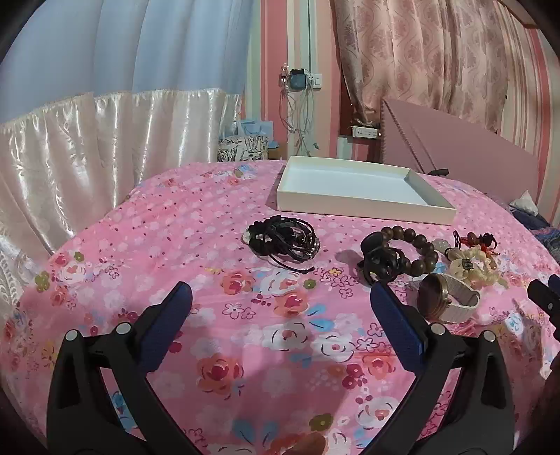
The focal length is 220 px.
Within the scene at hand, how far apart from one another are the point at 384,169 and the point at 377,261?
1.297 ft

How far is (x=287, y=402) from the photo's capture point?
106mm

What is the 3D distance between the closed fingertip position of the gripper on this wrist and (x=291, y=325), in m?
0.06

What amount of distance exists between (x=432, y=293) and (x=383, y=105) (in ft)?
3.78

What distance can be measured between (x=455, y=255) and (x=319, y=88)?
1.12 m

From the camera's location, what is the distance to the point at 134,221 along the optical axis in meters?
0.28

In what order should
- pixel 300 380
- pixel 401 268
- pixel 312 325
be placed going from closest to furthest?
pixel 300 380, pixel 312 325, pixel 401 268

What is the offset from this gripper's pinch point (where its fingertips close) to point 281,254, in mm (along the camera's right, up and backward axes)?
(2, -2, -119)

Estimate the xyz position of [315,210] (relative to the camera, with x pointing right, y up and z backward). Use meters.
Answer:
(0.055, 0.020, -0.336)

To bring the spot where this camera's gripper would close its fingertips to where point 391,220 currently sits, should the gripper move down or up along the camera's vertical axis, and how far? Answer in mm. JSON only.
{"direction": "up", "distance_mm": 40}

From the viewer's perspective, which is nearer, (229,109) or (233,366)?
(233,366)

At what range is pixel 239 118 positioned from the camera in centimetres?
114.0

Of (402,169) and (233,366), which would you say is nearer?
(233,366)

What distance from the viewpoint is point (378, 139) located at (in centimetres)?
109.7

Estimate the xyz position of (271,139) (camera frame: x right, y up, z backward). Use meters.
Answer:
(-0.045, 0.472, -1.152)

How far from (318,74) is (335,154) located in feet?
1.59

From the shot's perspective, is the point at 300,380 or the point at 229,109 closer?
the point at 300,380

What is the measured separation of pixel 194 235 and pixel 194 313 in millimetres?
132

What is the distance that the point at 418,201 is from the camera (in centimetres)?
39.3

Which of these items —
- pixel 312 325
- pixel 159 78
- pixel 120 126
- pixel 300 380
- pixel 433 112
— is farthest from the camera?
pixel 433 112

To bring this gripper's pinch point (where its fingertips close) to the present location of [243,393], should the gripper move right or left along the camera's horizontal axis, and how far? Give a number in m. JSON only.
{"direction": "left", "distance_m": 0.025}

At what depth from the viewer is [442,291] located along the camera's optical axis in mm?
147

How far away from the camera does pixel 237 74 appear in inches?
38.40

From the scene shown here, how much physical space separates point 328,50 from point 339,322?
1285mm

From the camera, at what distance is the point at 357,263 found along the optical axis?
23.6 cm

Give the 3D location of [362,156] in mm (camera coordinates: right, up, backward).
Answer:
(496, 400, -1194)

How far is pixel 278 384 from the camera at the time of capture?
0.12 m
